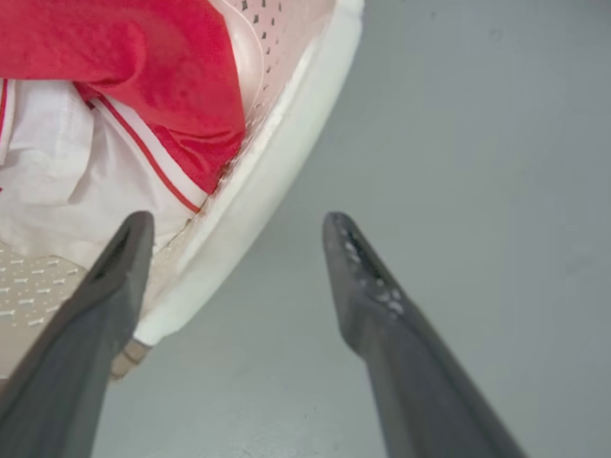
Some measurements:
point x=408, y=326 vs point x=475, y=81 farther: Point x=475, y=81.
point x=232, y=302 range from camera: 30.6 cm.
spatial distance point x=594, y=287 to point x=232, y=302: 26.8 cm.
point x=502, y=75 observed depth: 32.8 cm.
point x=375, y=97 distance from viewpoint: 31.4 cm.
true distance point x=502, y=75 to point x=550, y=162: 7.3 cm.
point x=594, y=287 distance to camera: 35.2 cm.
